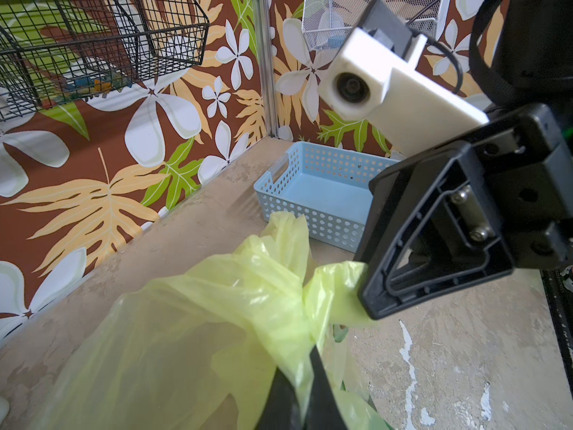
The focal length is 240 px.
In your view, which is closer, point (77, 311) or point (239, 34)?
point (77, 311)

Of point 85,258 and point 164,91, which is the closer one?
point 85,258

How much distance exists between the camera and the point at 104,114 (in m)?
0.433

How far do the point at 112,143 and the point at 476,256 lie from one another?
21.79 inches

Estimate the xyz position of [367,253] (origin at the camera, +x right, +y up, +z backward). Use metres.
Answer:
(0.042, -0.019, -0.121)

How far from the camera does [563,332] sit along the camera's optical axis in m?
0.320

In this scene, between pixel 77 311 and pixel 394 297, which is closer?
pixel 394 297

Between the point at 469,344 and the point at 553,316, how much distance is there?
0.149m

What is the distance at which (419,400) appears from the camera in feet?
0.919

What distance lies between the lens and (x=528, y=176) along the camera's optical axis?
0.102 m

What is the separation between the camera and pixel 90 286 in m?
0.433

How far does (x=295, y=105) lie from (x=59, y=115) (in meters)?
0.587

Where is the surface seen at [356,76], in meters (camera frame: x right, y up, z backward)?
(0.037, 0.068, -0.124)

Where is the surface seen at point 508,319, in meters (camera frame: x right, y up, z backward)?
(0.325, -0.143, -0.336)

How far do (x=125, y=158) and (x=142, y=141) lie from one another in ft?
0.149

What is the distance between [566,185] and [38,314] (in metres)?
0.631

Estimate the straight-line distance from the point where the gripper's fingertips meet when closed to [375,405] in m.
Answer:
0.265

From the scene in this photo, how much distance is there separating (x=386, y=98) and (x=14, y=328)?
60.8cm

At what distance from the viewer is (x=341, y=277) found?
109 mm

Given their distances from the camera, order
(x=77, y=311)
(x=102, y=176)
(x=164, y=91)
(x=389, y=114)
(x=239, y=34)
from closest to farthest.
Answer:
(x=389, y=114) → (x=77, y=311) → (x=102, y=176) → (x=164, y=91) → (x=239, y=34)

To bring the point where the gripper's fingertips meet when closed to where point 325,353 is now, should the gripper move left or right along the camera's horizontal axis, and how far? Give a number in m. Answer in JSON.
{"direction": "right", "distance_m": 0.022}

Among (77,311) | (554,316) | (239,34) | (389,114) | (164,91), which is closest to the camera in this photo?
(389,114)

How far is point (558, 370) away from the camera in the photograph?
288 millimetres

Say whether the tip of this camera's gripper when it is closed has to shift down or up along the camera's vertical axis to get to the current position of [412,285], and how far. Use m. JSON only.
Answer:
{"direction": "up", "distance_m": 0.019}

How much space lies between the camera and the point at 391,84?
123 millimetres

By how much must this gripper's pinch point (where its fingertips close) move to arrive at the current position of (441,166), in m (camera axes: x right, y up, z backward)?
(0.068, 0.071, -0.014)

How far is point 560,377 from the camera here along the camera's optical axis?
0.283m
